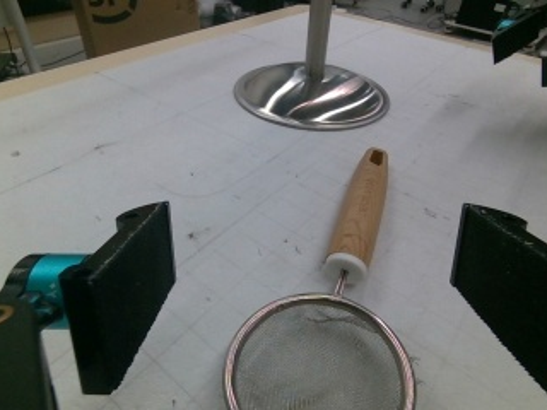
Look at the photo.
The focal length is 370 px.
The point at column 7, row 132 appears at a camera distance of two hundred eighty-one millimetres.
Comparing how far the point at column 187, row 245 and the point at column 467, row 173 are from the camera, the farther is the point at column 467, row 173.
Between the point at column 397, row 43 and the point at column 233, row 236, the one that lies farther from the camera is the point at column 397, row 43.
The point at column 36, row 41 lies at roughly two thousand one hundred fifty-four millimetres from the camera.
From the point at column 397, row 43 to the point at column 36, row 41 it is two thousand three hundred seventy-seven millimetres.
